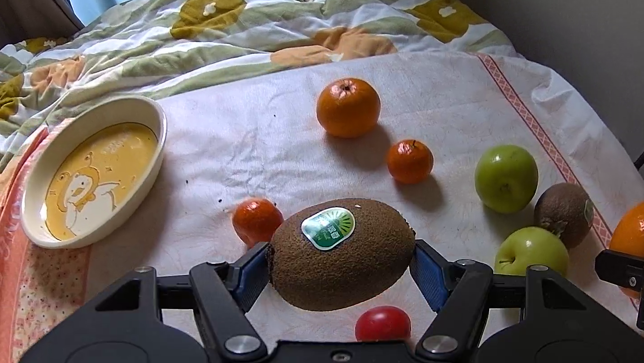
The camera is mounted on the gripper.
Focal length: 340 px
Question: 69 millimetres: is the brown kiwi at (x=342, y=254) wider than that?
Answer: nope

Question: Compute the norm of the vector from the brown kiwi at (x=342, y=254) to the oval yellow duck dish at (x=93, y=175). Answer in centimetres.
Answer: ~31.6 centimetres

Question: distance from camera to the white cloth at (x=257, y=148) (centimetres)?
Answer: ~30.9 centimetres

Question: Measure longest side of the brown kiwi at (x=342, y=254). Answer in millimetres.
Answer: ~61 millimetres

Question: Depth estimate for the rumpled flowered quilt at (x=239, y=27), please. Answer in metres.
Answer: ~0.801 metres

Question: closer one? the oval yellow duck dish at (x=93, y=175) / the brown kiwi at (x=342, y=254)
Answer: the brown kiwi

